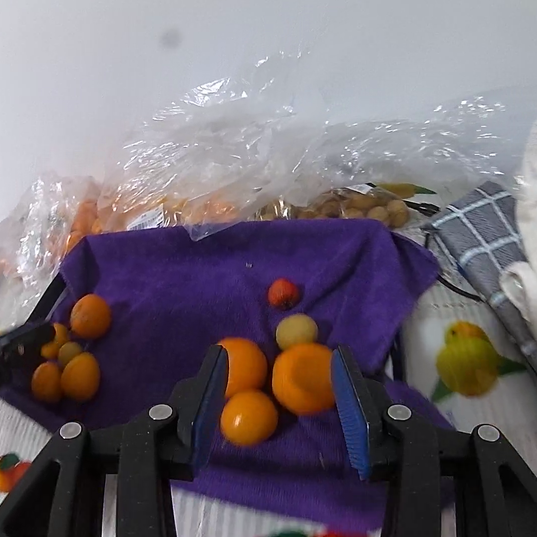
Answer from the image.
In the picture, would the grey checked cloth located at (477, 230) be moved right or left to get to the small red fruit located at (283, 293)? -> left
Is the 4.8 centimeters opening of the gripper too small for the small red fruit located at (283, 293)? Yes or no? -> no
